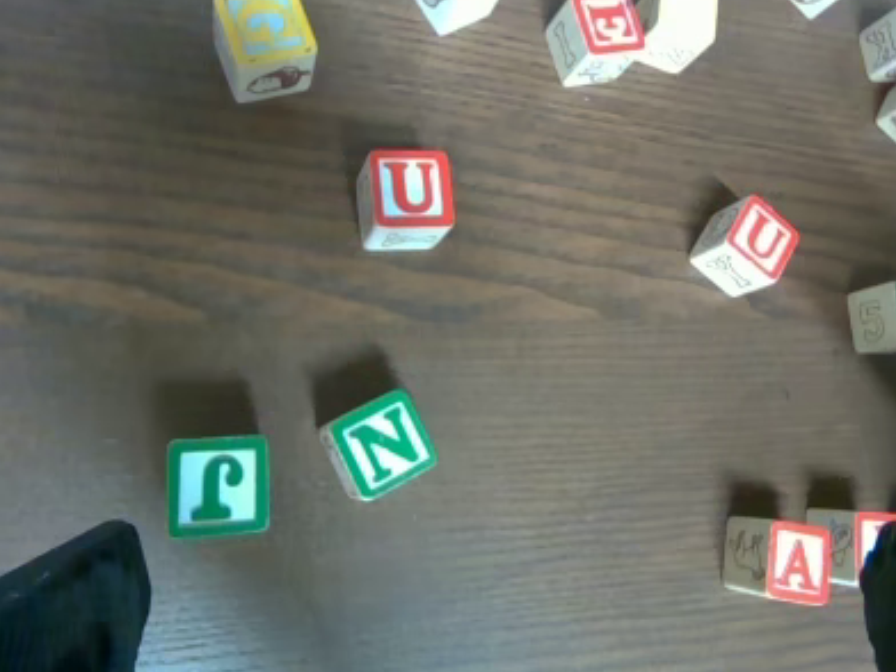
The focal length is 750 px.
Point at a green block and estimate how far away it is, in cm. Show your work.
Pixel: (380, 442)
Edge pixels: (338, 468), (423, 425)
Size in the image = √((423 - 338)² + (468 - 425)²) = 95 px
Physical size ≈ 3.2 cm
Distance = focal length · physical size / size in the image = 750 · 3.2 / 95 = 25.3 cm
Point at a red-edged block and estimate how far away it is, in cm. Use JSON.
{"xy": [405, 184], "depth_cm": 27.6}
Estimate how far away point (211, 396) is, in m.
0.266
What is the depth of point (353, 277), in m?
0.293
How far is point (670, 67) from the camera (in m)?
0.362
